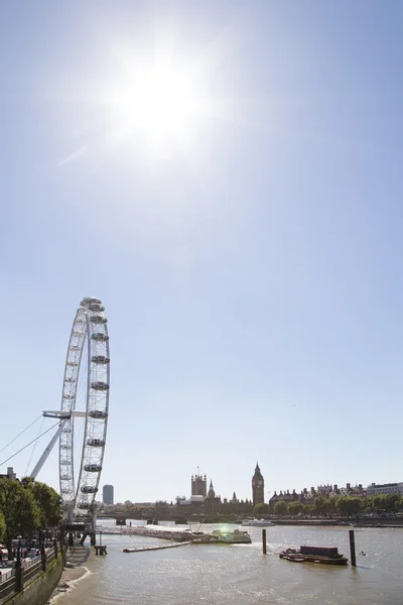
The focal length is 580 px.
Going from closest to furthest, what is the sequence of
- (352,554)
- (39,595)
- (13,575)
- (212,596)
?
(13,575)
(39,595)
(212,596)
(352,554)

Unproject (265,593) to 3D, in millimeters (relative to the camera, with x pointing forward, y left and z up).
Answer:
(47188, -5201, -23630)

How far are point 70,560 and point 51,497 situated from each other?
9551 millimetres

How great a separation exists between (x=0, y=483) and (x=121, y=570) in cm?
1958

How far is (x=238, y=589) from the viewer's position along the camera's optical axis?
49.7m

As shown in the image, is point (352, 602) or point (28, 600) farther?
point (352, 602)

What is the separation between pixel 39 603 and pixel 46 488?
36522 millimetres

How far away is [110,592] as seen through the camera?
4875cm

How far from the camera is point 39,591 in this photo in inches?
1515

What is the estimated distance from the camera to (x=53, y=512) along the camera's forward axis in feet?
242

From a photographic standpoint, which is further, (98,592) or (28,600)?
(98,592)

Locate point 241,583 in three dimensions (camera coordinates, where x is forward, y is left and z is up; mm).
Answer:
(53250, -3651, -25742)

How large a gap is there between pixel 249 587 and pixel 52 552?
19176mm

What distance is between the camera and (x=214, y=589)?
4988cm

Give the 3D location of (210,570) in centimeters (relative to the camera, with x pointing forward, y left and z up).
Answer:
(6456, -95, -2975)

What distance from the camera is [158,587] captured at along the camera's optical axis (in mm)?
51750

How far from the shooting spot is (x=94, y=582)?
5491 centimetres

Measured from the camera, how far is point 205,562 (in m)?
74.4

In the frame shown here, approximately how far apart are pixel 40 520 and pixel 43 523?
11.1 feet

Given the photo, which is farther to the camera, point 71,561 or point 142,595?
point 71,561

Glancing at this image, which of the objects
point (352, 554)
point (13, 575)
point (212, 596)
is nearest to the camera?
point (13, 575)

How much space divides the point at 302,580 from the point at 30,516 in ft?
85.5

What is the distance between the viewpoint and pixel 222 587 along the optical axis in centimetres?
5097
